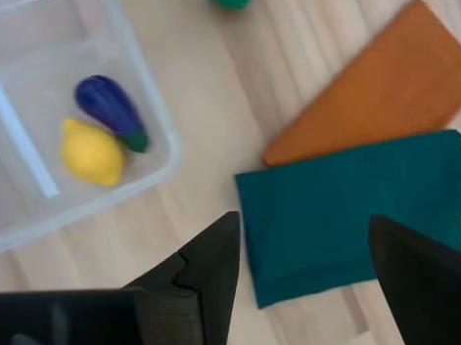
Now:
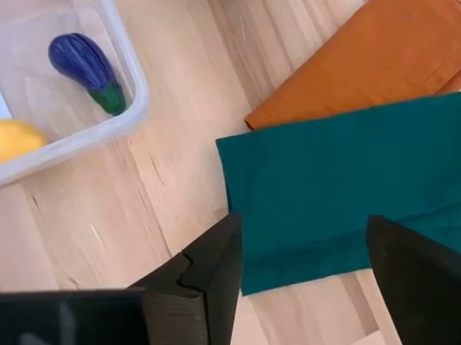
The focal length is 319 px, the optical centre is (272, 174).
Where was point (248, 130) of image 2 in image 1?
[264, 167]
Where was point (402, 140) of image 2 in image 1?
[398, 174]
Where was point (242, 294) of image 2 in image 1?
[258, 306]
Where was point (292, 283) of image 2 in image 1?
[299, 297]
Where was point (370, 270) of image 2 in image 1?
[366, 281]
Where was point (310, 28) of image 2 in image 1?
[318, 60]
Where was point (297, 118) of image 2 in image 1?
[307, 154]
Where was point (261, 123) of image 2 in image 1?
[276, 160]
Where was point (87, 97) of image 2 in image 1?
[110, 133]
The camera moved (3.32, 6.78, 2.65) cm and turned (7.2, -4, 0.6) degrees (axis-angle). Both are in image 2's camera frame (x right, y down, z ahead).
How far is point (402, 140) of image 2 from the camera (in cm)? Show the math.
Match in image 1: (398, 174)
Lens distortion: small
Without the rotation = (398, 174) rotated by (-7.2, 4, -0.6) degrees = (426, 213)
Disparity in y = 213 - 140 = 73 px
Pixels from centre = 213 - 174 = 39 px
Depth = (focal length * move down - pixels from centre * move ahead) / disparity = (319 * 6.78 - 39 * 2.65) / 73 = (2162.82 - 103.35) / 73 = 2059.47 / 73 = 28.2 cm
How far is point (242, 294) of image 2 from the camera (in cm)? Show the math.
Match in image 1: (258, 306)
Lens distortion: small
Without the rotation = (258, 306) rotated by (-7.2, 4, -0.6) degrees = (282, 356)
Disparity in y = 356 - 294 = 62 px
Pixels from centre = 356 - 174 = 182 px
Depth = (focal length * move down - pixels from centre * move ahead) / disparity = (319 * 6.78 - 182 * 2.65) / 62 = (2162.82 - 482.3) / 62 = 1680.52 / 62 = 27.1 cm
